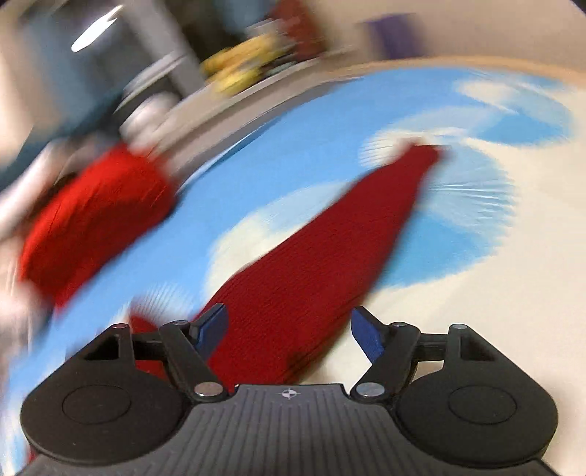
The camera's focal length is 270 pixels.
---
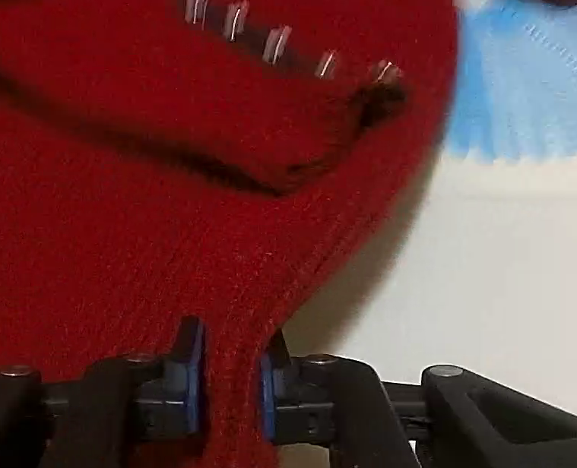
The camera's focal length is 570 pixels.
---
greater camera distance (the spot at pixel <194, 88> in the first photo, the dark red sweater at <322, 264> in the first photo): the spot at pixel <194, 88> in the first photo
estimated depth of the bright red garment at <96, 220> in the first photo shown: 555 mm
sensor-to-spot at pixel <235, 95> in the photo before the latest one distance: 1009 mm
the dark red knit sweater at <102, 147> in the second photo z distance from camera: 212 mm
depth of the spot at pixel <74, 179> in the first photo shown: 581 mm
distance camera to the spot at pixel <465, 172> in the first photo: 277 mm
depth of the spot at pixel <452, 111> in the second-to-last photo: 400 mm
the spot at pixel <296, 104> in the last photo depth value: 216 mm
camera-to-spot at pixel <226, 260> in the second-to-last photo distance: 375 mm
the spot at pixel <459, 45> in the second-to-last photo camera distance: 706 mm
